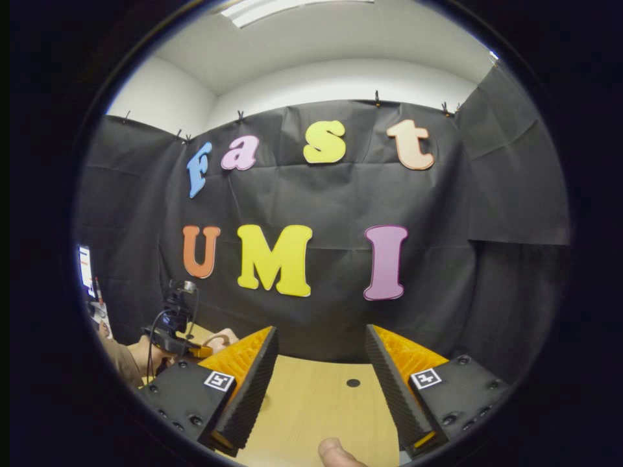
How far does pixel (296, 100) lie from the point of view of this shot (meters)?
1.169 m.

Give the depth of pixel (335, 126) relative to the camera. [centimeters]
91.6 cm.

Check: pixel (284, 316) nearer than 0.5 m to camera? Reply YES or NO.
NO.

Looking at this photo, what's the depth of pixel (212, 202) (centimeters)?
109.1 cm.

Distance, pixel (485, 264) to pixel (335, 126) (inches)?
39.3 in.

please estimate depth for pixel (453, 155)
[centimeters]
78.9 cm.

